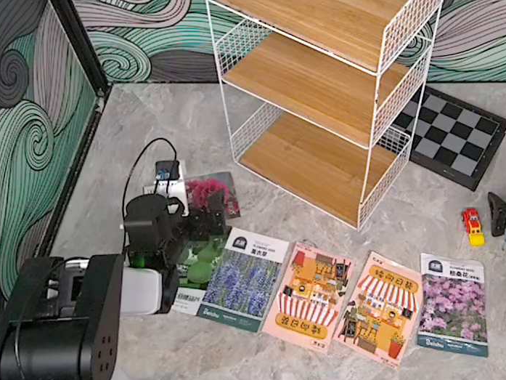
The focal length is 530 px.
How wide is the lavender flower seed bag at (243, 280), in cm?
12.2
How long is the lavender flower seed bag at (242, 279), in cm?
17.2
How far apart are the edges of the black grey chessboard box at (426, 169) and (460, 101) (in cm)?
18.5
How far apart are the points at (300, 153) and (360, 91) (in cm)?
27.6
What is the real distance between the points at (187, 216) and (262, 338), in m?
0.235
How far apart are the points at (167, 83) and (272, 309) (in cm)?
62.9
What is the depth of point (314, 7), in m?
0.768
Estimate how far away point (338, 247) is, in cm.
97.4
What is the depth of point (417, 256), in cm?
95.7
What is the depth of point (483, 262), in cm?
95.2
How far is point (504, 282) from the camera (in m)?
0.925
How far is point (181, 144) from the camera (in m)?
1.125
